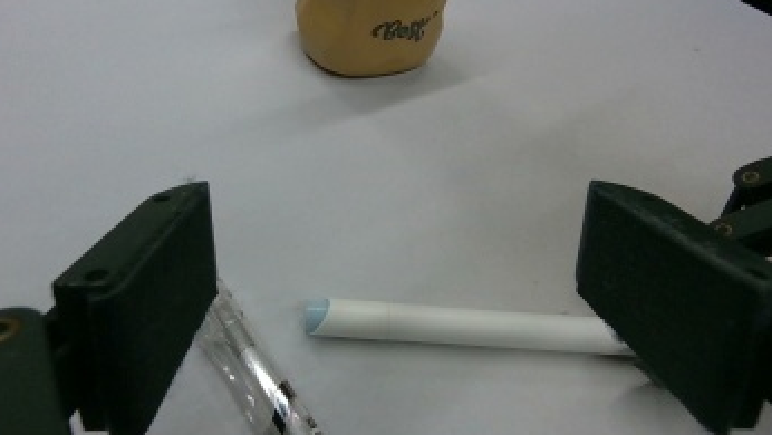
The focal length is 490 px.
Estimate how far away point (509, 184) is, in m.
0.23
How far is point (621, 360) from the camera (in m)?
0.18
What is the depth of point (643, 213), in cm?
8.1
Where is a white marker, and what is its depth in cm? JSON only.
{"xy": [340, 317], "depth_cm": 16.1}
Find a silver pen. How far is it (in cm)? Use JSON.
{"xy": [233, 349], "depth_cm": 15.6}
